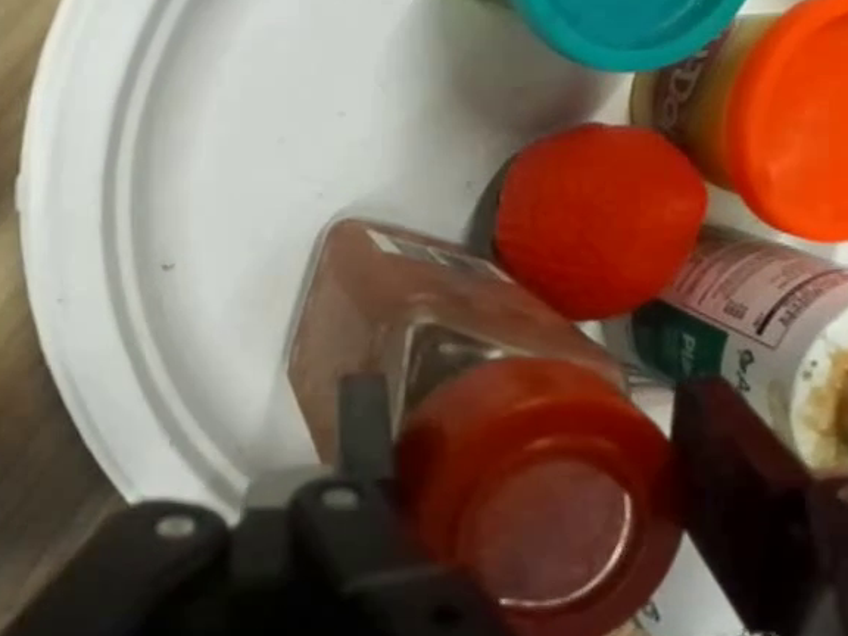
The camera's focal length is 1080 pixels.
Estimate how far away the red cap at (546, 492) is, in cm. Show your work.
Real size ≈ 4.4 cm
Endpoints: (440, 386), (650, 596)
Apparent size = √((650 - 440)² + (596 - 386)²) = 297 px
Depth = focal length · real size / apparent size = 1080 · 4.4 / 297 = 16.0 cm
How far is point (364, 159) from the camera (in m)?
0.248
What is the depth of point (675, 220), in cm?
22.0
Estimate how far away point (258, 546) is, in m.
0.123
